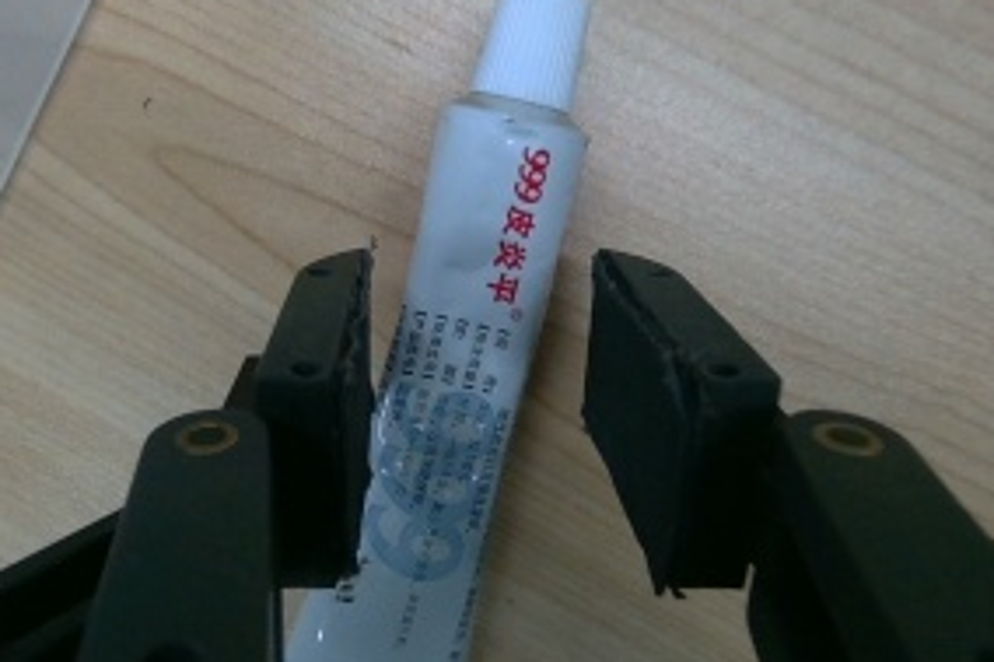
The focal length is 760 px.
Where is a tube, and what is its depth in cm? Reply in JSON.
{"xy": [386, 625], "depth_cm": 11.2}
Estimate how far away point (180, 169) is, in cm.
12.8
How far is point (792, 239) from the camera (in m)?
0.121
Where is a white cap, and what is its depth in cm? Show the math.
Location: (540, 19)
Opposite edges: (491, 33), (580, 53)
Span in the image = sqrt((580 - 491)^2 + (53 - 33)^2) = 91 px
Physical span: about 1.3 cm
Distance from the camera = focal length * physical span / span in the image = 760 * 1.3 / 91 = 10.9 cm
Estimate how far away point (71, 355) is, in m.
0.132
